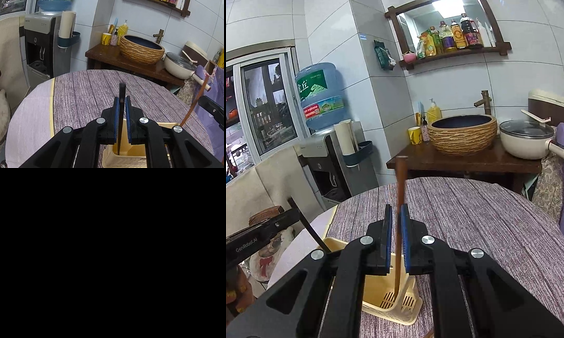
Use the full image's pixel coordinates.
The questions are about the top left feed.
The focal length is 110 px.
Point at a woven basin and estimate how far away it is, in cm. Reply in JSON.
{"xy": [142, 53], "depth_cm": 73.5}
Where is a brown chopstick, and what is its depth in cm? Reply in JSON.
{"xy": [195, 99], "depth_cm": 15.4}
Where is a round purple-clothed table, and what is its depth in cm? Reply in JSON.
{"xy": [89, 94], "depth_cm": 41.1}
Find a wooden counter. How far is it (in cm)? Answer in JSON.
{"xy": [121, 60], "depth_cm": 78.9}
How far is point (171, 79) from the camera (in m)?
0.742
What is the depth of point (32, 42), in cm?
55.9
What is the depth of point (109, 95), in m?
0.435
